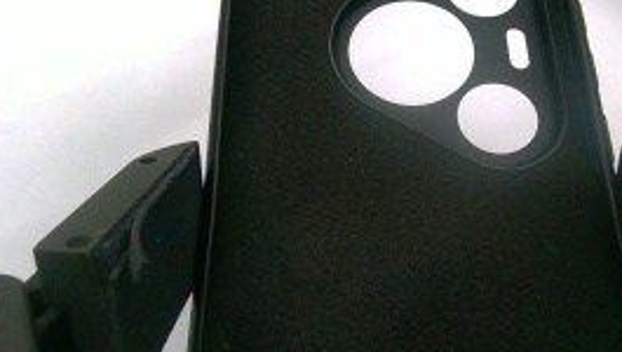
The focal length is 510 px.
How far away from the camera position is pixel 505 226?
0.287ft

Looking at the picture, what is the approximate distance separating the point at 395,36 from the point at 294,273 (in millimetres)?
179

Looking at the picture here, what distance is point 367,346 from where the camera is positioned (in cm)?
8.3

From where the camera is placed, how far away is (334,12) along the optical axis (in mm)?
107

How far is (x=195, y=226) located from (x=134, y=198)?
0.70 inches

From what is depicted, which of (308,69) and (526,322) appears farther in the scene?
(308,69)

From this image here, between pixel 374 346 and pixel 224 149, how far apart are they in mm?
45

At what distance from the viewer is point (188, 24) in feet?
0.777

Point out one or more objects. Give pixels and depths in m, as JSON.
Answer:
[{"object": "case", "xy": [421, 235], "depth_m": 0.089}]

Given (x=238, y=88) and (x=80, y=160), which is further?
(x=80, y=160)

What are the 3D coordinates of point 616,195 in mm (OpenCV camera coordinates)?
(55, 4, 87)

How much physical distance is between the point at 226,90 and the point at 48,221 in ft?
0.385

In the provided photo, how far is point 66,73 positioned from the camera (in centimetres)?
22.0

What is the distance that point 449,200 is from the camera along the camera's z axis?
0.298 feet

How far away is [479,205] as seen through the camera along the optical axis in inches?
3.53

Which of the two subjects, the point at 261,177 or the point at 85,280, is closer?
the point at 85,280

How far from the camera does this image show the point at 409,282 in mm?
86

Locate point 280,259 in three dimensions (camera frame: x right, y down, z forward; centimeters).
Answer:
(-0.5, 1.4, 9.0)
